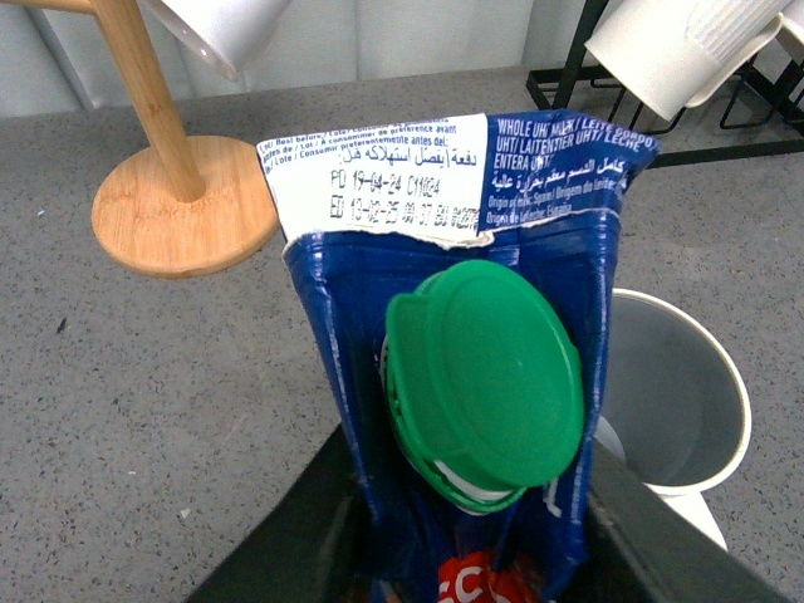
How far sideways, vertically and forward or back is the cup seen at (671, 50) from the tool tip? I need it in cm. Reply in plain English.
Shift 15.7 cm right, 5.2 cm up and 26.6 cm forward.

